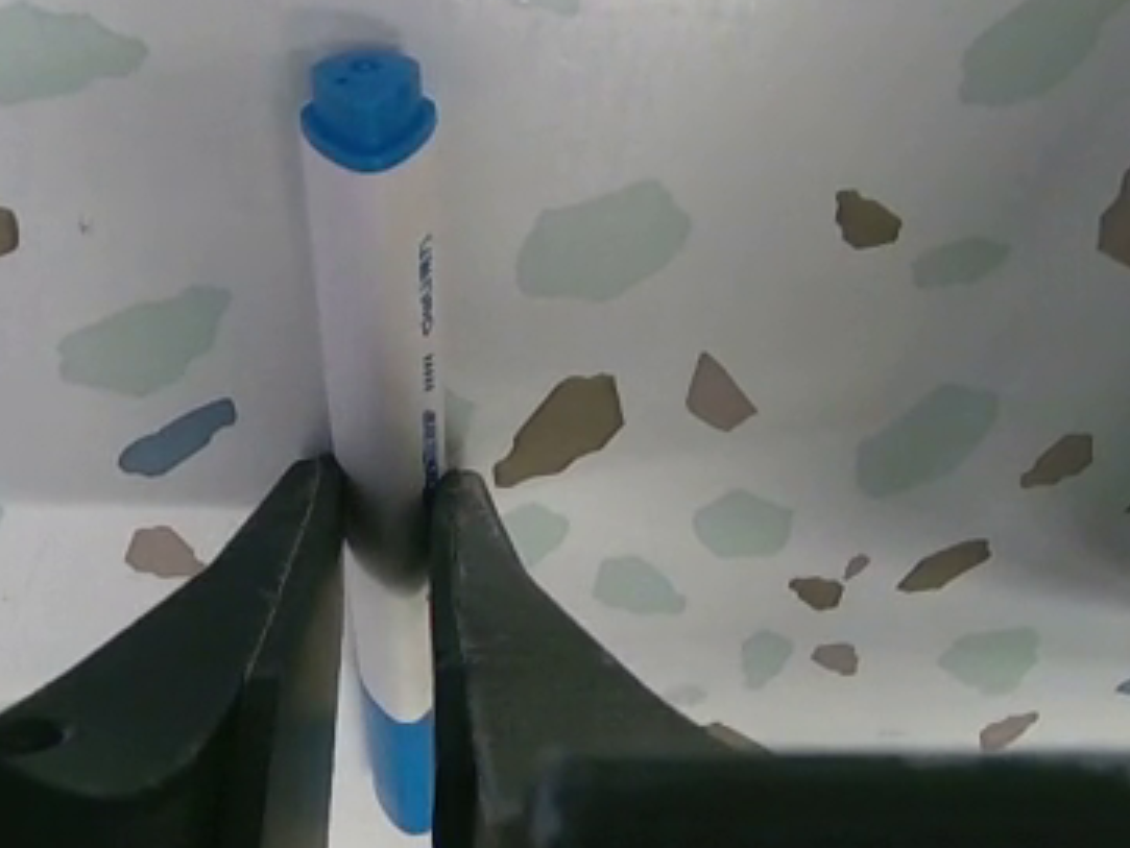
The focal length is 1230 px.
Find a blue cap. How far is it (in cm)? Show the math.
Location: (367, 117)
Endpoints: (305, 109), (433, 109)
Size in the image = 433 - 305 = 128 px
Actual size: about 1.2 cm
Distance from the camera = focal length * actual size / size in the image = 1230 * 1.2 / 128 = 11.5 cm
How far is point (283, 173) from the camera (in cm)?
12.3
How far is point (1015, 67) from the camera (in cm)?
12.7
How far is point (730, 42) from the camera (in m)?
0.12
